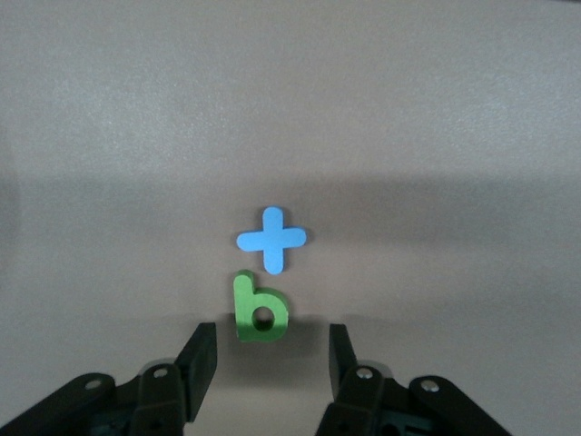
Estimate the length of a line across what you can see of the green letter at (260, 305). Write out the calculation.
Real size ≈ 2.4 cm
Endpoints: (235, 307), (287, 303)
Apparent size = √((287 − 235)² + (307 − 303)²) = 52 px
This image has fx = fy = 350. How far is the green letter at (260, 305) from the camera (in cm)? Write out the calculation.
Depth = focal length × real size ÷ apparent size = 350 × 2.4 ÷ 52 = 16.2 cm
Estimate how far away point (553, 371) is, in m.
0.17
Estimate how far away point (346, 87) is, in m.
0.15
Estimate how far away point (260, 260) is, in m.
0.16
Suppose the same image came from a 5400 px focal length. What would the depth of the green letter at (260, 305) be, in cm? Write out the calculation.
Depth = focal length × real size ÷ apparent size = 5400 × 2.4 ÷ 52 = 249.2 cm
